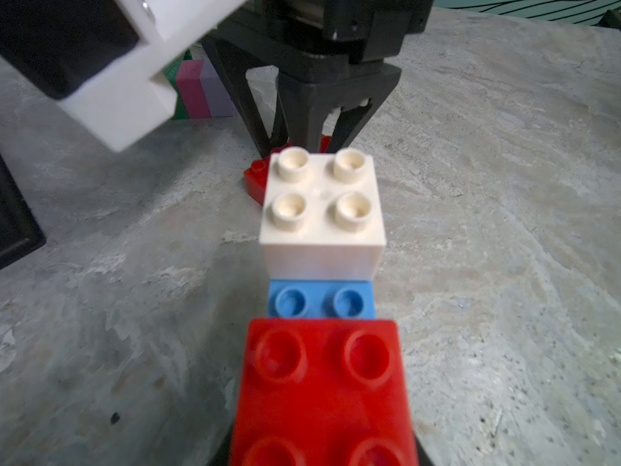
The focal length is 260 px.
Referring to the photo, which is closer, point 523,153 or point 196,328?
point 196,328

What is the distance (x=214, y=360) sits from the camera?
12.5 centimetres

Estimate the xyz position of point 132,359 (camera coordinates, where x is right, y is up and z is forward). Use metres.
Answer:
(-0.086, -0.057, 0.127)

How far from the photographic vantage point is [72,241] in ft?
0.545

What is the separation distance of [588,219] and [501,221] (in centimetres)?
5.9

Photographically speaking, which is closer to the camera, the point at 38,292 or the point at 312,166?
the point at 312,166

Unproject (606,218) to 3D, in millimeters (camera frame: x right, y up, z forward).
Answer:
(194, 9, 166)

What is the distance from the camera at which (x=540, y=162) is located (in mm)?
196

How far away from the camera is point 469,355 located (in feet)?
0.394

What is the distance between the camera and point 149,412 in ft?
0.375

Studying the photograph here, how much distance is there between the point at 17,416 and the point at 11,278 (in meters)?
0.077

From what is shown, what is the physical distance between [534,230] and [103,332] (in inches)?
9.95

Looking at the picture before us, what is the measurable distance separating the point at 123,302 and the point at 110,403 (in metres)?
0.046

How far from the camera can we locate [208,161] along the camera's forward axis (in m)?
0.204

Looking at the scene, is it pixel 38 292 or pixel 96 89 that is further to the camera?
pixel 38 292

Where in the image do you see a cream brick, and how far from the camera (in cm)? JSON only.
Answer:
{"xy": [321, 206], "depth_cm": 7.2}

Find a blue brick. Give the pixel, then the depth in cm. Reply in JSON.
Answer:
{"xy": [321, 301], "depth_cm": 7.5}

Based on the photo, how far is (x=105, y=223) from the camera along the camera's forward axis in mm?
173

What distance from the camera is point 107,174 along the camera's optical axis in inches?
7.87

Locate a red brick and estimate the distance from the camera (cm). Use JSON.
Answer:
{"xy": [321, 387], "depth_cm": 5.4}
